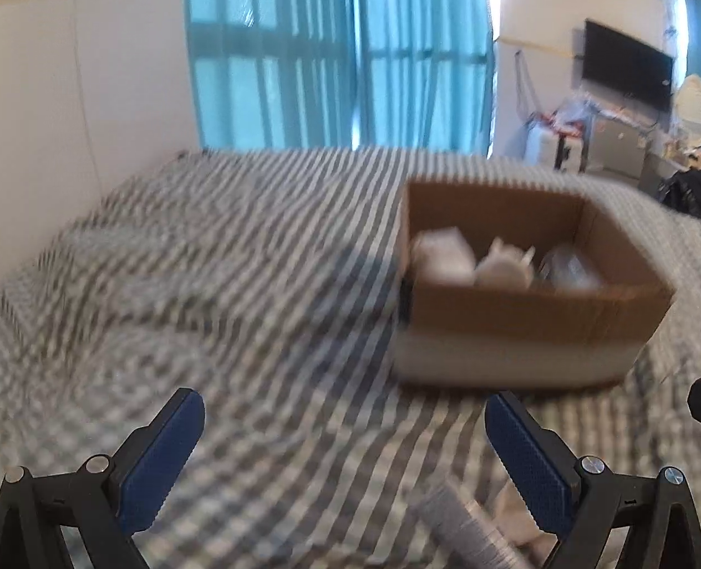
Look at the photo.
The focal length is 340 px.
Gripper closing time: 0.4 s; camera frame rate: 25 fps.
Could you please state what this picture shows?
The picture shows a gripper's view of a room, with an open box resting on a large cloth-covered surface.
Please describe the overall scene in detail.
The photo shows an indoor room in which an open container holding several pale items rests on a broad, fabric-covered surface. Two gripper jaws with dark blue pads are visible in the lower part of the view. In the background there are curtains, a wall-mounted screen and various household items.
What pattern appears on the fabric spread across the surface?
The fabric has a dark and light checked pattern.
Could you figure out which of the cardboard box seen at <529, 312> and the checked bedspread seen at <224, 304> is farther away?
the checked bedspread
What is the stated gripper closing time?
0.4 s
